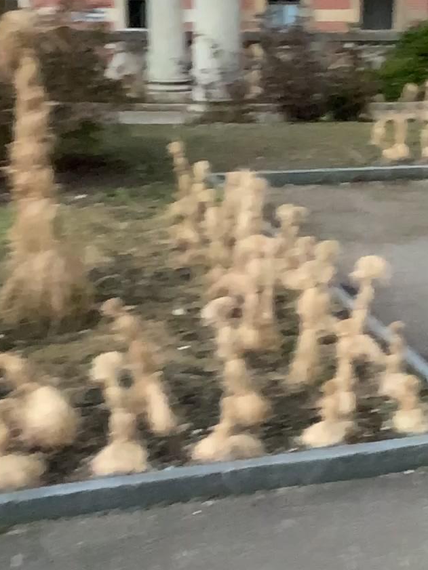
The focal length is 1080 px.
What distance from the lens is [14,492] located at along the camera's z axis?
132 inches

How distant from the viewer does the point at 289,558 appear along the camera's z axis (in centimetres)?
297

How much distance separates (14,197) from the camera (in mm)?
4669

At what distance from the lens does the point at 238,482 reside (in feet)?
11.1

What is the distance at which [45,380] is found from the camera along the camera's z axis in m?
3.50

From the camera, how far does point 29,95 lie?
4577 mm

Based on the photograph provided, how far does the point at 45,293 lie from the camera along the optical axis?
4695 mm

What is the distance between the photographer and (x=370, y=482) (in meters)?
3.40
